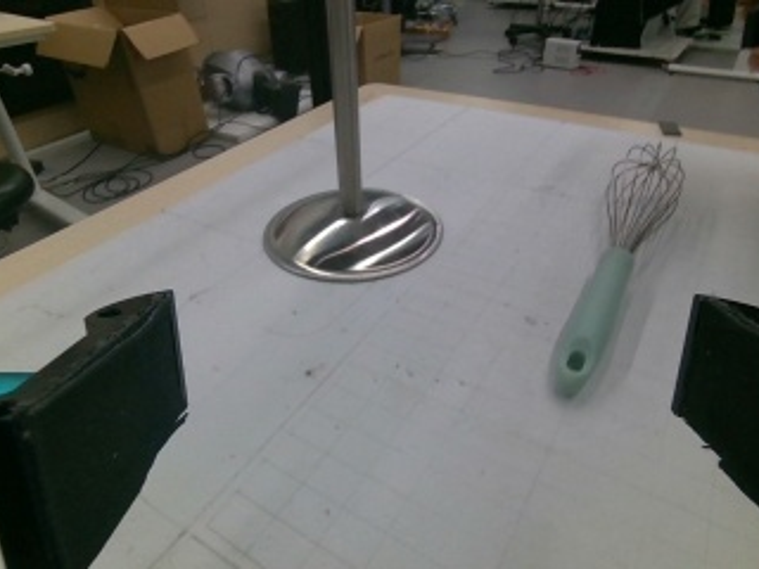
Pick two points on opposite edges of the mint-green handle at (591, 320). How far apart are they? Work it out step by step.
Actual size: about 2.4 cm
Endpoints: (572, 313), (611, 329)
Apparent size = sqrt((611 - 572)^2 + (329 - 313)^2) = 42 px
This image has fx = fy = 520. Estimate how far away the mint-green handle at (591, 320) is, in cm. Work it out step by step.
Distance = focal length * actual size / apparent size = 520 * 2.4 / 42 = 29.7 cm
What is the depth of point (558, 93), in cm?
276.2
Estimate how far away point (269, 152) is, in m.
0.581
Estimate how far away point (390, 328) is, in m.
0.334
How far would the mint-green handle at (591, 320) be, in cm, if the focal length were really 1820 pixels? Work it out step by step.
Distance = focal length * actual size / apparent size = 1820 * 2.4 / 42 = 104.0 cm
